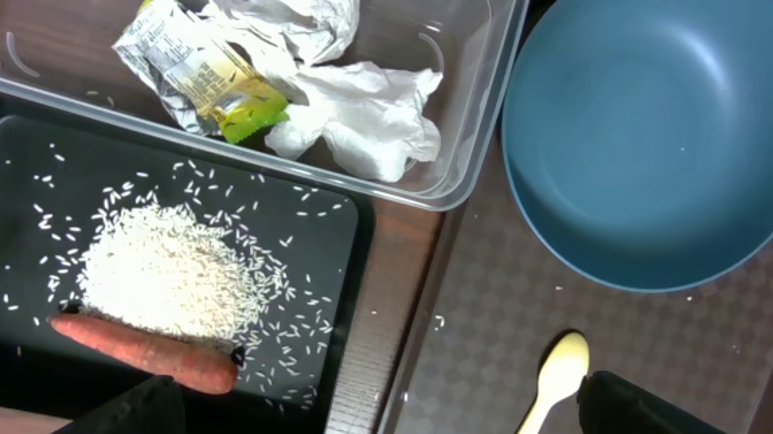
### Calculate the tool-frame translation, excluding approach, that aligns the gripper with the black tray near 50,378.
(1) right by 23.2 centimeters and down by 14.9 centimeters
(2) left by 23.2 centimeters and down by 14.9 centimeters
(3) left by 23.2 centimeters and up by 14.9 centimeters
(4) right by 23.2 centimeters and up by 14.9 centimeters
2

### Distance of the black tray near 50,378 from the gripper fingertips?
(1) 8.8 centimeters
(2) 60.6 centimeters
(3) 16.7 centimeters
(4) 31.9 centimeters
4

